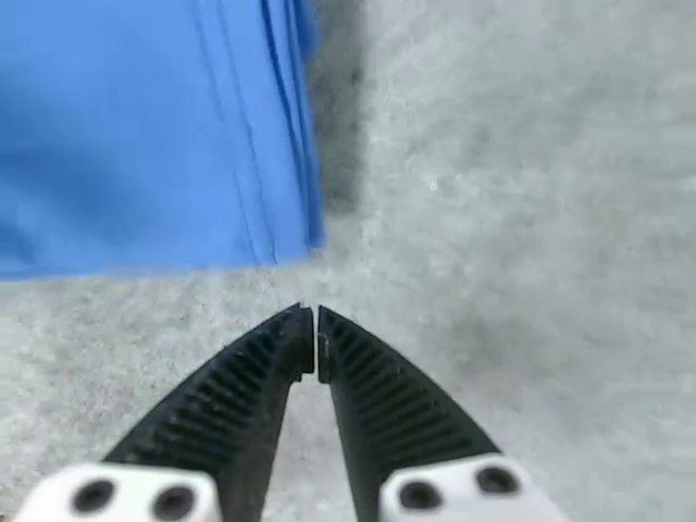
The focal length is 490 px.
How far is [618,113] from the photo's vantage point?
172 millimetres

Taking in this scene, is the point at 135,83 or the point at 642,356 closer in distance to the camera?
the point at 135,83

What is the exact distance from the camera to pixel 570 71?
0.547 ft

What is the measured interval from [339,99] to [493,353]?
0.123 metres

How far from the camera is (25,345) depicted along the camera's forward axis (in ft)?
0.695

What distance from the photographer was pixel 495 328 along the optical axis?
207 mm

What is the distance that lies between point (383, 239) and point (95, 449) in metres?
0.170

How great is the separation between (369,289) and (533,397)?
0.299 ft

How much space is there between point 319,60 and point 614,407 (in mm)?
194

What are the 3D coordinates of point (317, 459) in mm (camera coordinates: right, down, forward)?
(-12, 98, 236)

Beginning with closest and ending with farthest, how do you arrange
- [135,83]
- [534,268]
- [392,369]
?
[392,369]
[135,83]
[534,268]

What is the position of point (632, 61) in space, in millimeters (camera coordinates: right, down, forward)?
(97, -65, 166)

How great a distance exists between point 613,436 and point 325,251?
161 mm

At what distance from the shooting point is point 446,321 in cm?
20.6

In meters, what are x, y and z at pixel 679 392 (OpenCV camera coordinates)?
(0.149, 0.061, 0.219)

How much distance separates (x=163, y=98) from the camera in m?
0.170

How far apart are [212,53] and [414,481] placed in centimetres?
14.3

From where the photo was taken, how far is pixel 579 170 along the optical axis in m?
0.180

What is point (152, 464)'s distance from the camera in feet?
0.261

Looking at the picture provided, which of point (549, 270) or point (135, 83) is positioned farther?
point (549, 270)

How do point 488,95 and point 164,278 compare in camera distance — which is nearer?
point 488,95

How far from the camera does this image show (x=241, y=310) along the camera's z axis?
204 millimetres

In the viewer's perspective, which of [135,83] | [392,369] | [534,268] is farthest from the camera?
[534,268]
